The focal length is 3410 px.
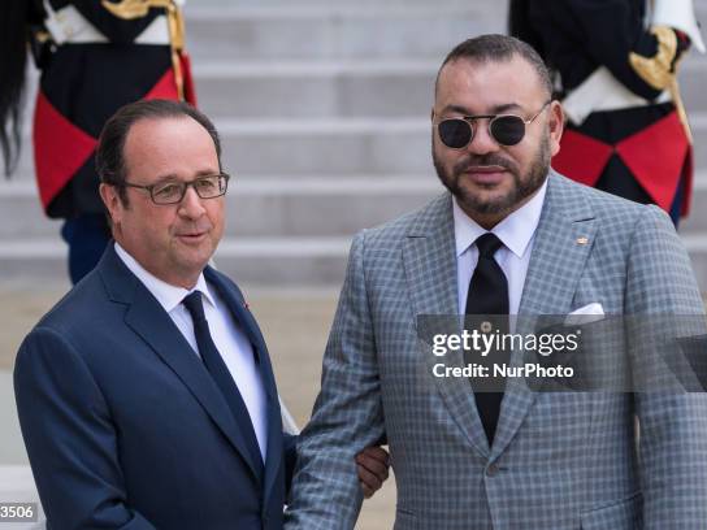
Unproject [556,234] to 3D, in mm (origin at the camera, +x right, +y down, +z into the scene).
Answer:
(337, -51, 5653)

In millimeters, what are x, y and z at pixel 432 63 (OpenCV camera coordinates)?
(419, -1077, 18173)

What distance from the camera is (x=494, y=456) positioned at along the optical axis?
5516 millimetres

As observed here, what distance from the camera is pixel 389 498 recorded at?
10055 mm

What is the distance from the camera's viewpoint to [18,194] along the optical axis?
16.9 m

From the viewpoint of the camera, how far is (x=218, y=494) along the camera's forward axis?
17.9 ft

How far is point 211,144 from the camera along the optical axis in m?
5.64

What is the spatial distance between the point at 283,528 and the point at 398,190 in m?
10.6

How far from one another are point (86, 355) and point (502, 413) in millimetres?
693

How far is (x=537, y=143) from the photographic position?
18.3 feet

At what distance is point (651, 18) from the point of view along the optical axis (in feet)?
34.1

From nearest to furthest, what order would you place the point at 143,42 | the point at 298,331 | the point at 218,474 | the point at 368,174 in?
the point at 218,474
the point at 143,42
the point at 298,331
the point at 368,174

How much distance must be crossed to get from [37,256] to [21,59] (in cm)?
602

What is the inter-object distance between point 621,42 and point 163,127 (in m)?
4.76

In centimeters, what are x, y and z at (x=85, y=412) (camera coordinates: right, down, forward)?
(-41, 23, 525)

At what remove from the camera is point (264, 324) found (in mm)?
14273

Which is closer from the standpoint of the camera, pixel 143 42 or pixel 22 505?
pixel 22 505

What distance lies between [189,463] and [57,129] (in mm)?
5154

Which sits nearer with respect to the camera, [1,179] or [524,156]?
[524,156]

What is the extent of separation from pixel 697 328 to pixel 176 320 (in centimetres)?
86

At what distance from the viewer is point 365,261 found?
5.93 meters

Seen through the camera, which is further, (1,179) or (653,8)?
(1,179)

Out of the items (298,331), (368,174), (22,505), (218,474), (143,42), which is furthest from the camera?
(368,174)
